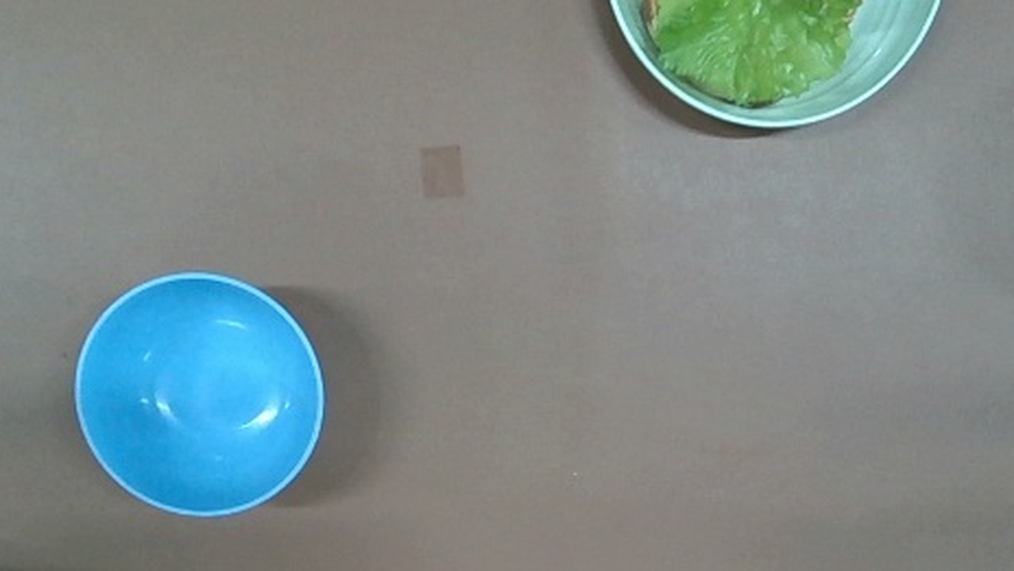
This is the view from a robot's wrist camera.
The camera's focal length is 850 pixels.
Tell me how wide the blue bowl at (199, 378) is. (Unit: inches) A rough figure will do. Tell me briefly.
Edge to edge, the blue bowl at (199, 378) spans 5 inches.
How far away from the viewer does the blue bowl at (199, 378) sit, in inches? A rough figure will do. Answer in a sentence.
Relative to the camera, the blue bowl at (199, 378) sits at a depth of 20 inches.
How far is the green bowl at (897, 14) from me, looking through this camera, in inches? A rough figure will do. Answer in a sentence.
By my estimate, the green bowl at (897, 14) is 19 inches from the camera.
